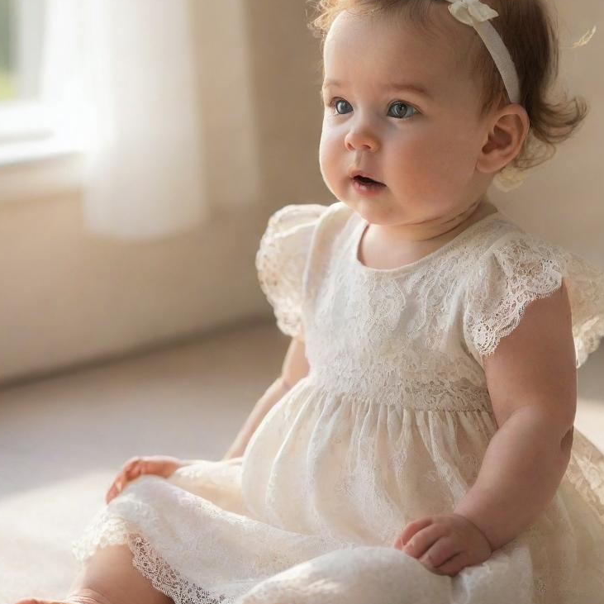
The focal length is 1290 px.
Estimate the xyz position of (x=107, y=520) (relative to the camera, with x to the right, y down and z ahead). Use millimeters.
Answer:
(-186, 209, 1243)

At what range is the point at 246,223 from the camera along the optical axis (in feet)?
8.88

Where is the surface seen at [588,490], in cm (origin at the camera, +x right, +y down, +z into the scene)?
(28, 18, 123)

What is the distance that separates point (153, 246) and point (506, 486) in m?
1.53

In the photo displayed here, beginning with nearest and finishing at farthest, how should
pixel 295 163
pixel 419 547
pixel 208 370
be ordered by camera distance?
pixel 419 547 < pixel 208 370 < pixel 295 163

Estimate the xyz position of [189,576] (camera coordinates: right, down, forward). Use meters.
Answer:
(-0.10, 0.25, 1.19)

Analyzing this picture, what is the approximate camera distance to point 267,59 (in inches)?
106

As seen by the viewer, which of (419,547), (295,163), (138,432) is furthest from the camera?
(295,163)

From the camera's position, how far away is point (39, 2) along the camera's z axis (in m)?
2.43

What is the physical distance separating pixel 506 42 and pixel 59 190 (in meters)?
1.30

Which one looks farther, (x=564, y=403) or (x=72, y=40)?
(x=72, y=40)

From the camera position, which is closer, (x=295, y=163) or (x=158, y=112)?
(x=158, y=112)

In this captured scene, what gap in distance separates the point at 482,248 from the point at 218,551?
37 cm

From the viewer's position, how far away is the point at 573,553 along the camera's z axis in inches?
45.5

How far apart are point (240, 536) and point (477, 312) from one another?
30 cm

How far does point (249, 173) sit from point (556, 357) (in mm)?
1430

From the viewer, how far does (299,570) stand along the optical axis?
3.43 ft

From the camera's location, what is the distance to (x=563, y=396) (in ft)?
3.74

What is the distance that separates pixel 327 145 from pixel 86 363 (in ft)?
4.27

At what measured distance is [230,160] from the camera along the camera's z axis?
2.51 meters

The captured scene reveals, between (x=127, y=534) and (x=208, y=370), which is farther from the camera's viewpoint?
(x=208, y=370)

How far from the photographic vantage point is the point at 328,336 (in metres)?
1.29

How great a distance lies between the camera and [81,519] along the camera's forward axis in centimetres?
161
